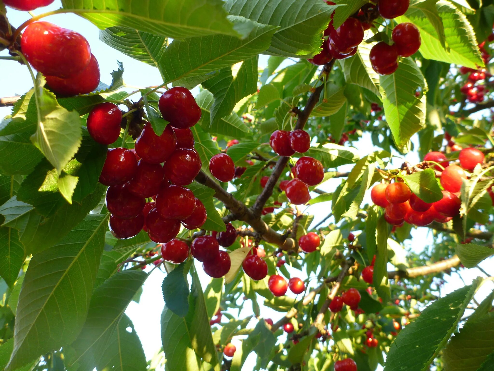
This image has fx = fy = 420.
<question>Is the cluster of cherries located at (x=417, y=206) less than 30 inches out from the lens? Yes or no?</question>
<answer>yes</answer>
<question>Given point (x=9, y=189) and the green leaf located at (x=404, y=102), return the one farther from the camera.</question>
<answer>the green leaf located at (x=404, y=102)</answer>
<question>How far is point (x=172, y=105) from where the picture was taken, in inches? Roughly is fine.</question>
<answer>9 inches</answer>
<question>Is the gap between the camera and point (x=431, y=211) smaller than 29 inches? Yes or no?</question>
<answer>yes</answer>
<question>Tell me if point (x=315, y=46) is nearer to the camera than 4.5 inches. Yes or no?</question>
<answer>no</answer>
